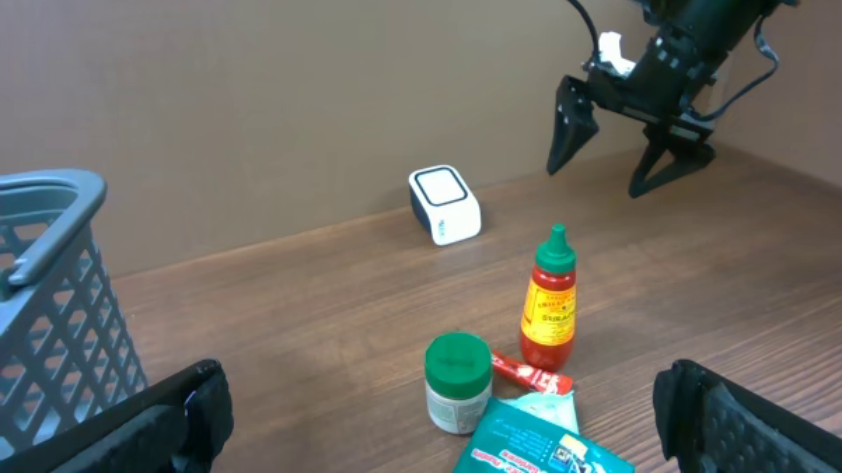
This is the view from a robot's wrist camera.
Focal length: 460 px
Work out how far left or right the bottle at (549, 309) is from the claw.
Right 10.4 cm.
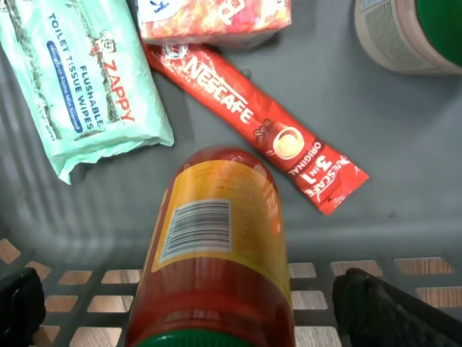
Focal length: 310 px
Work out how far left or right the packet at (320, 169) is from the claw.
Right 7.2 cm.
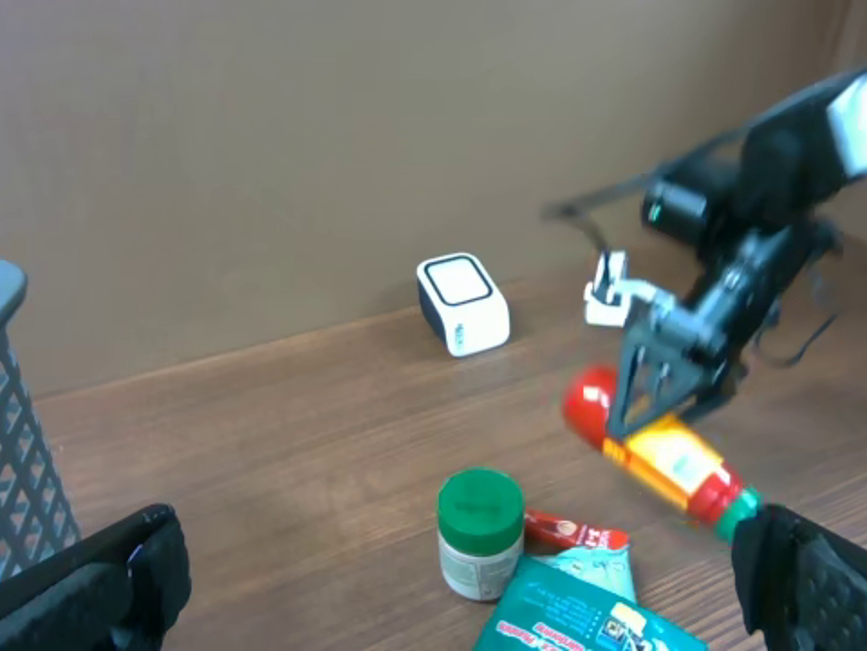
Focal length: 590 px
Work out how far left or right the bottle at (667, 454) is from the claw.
Right 14.1 cm.
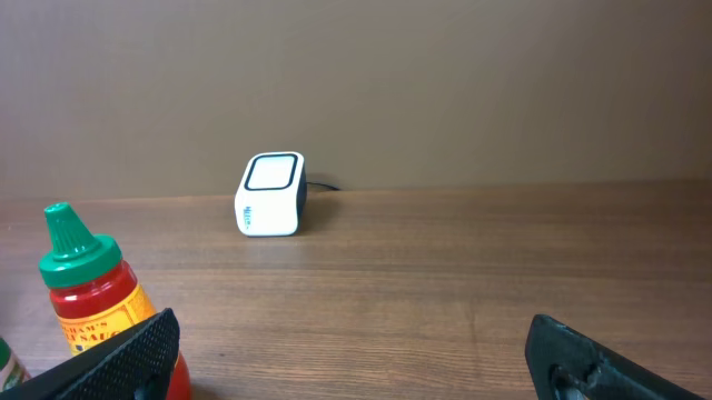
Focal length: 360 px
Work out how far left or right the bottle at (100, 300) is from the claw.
Left 14.9 cm.
